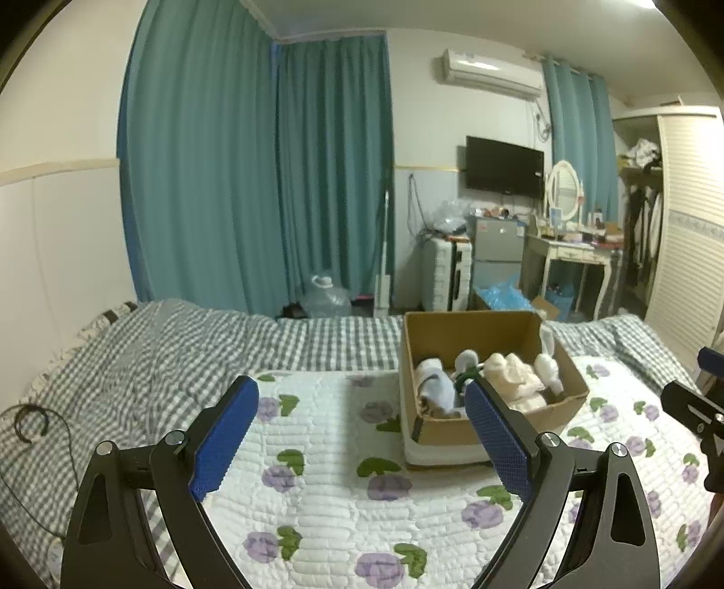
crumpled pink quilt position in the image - not in the image
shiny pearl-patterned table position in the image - no shiny pearl-patterned table visible
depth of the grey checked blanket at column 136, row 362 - 0.5 m
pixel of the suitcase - column 445, row 272
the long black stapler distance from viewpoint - not in frame
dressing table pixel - column 570, row 253
